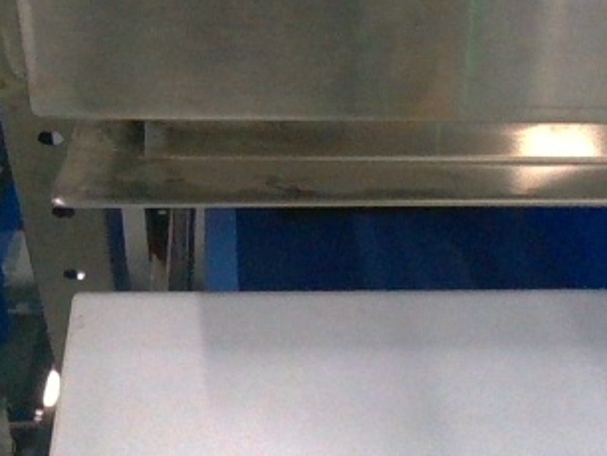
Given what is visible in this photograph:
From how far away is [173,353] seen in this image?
12.70 inches

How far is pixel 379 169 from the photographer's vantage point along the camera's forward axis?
29.2 centimetres

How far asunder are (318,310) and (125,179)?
10.9cm

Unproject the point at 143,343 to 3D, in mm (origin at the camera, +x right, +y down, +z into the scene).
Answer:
(-66, 48, 325)

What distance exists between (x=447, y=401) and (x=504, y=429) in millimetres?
24

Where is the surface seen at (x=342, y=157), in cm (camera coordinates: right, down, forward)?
(1.3, -2.5, 29.2)

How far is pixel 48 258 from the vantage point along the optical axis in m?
0.465

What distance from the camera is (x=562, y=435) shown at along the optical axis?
306mm

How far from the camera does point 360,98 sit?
251mm

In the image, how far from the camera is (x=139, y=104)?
0.244 m

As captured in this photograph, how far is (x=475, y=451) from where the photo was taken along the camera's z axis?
0.976ft

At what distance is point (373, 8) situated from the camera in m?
0.236

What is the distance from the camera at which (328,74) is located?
0.246 metres

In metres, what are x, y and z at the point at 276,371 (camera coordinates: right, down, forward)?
(-0.011, 0.058, 0.319)
